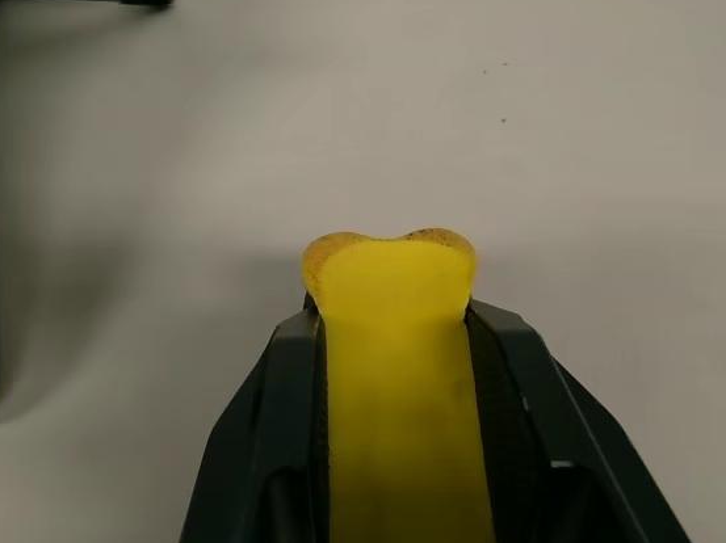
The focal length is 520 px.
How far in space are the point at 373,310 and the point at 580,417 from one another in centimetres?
4.0

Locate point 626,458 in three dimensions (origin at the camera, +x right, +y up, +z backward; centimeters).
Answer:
(3.2, -2.3, -6.4)

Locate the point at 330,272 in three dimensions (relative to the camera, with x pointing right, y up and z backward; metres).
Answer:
(-0.006, 0.000, -0.097)

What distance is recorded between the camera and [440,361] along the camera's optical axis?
90 mm

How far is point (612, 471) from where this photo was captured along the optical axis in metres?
0.062

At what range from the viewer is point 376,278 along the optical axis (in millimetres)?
97

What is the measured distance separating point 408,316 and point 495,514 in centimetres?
3.5

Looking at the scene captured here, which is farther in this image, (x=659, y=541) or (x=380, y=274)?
(x=380, y=274)

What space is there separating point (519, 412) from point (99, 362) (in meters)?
0.086

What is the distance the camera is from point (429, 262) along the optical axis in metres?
0.099

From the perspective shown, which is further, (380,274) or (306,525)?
(380,274)

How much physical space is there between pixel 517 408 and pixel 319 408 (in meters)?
0.027

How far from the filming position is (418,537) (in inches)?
2.97

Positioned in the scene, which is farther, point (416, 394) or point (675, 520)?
point (416, 394)

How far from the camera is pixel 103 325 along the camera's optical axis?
111 millimetres

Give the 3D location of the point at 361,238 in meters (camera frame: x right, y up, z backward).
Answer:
(0.000, 0.007, -0.102)

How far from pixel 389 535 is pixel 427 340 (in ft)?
0.106

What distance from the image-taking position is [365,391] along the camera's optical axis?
0.086 metres

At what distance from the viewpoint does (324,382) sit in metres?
0.083

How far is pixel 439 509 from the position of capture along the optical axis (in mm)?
78
